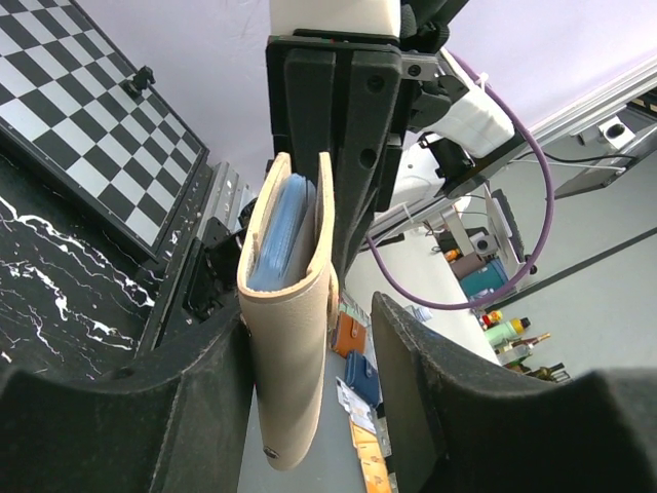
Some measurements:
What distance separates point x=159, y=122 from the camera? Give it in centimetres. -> about 58.4 cm
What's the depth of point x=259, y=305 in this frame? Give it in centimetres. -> about 9.9 cm
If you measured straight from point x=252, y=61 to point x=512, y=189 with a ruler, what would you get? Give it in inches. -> about 104.6 in
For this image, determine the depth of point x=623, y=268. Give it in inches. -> about 100.8 in
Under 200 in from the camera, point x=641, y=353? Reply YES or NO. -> YES
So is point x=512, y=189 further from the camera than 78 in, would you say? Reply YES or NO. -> YES
